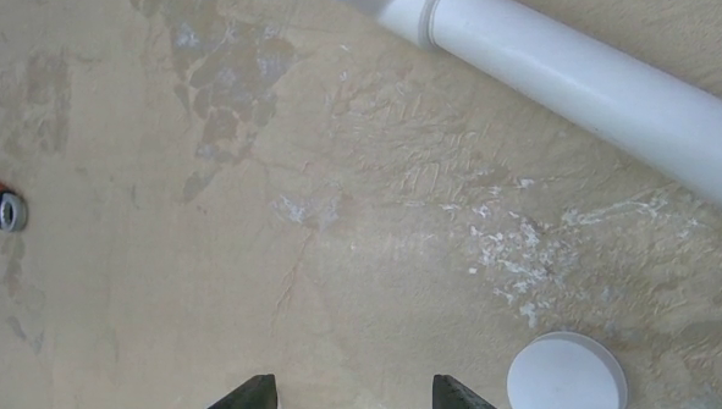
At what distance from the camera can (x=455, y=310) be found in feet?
0.72

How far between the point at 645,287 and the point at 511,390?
0.196 ft

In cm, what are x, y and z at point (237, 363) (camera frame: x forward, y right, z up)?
(29.4, -7.0, -9.0)

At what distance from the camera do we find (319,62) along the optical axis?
26.3 cm

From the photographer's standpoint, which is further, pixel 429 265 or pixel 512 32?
pixel 429 265

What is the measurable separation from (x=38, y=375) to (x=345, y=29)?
1.284 ft

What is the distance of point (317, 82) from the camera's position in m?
0.26

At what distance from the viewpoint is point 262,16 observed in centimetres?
28.6

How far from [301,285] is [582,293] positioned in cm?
13.5

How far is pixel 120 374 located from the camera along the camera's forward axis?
1.188 ft

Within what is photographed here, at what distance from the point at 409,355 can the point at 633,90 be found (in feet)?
0.45

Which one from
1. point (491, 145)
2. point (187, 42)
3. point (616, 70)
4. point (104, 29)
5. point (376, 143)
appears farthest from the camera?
point (104, 29)

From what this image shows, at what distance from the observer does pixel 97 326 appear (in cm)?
38.1

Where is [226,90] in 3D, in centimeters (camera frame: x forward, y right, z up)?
(30.2, -7.5, 6.3)

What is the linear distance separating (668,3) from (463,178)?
0.09 meters

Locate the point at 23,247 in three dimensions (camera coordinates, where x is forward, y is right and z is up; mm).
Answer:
(448, -289, -37)

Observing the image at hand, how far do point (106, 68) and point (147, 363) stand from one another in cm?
20.4

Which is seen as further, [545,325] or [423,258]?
[423,258]

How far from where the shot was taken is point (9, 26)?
1.513 ft

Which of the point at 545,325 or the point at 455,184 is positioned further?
the point at 455,184

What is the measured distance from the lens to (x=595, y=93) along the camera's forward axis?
164mm

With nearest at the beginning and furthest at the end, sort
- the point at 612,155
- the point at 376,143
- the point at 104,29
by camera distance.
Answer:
the point at 612,155 → the point at 376,143 → the point at 104,29

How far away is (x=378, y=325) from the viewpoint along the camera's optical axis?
24.1 cm
